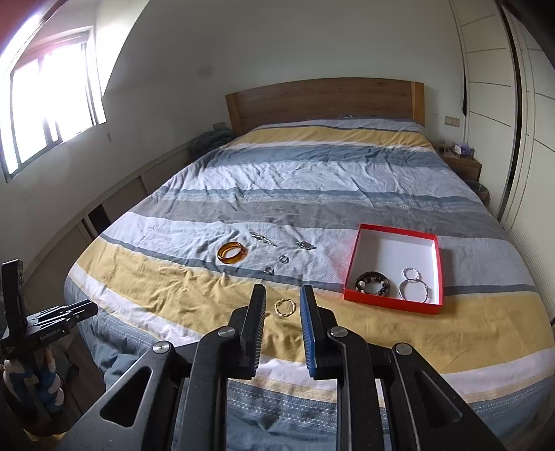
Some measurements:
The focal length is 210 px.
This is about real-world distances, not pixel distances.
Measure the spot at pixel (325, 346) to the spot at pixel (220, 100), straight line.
They're about 2.38 meters apart.

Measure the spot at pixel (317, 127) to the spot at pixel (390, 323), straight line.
They're about 1.48 meters apart.

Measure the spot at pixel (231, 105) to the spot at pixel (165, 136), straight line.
They're about 0.72 meters apart.

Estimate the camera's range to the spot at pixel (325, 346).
The spot at pixel (325, 346) sits about 0.07 meters away.

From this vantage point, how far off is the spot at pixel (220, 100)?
I'd say 1.84 meters.

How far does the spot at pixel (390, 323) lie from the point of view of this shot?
0.33 meters, roughly.

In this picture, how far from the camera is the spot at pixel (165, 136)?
1.67 meters.

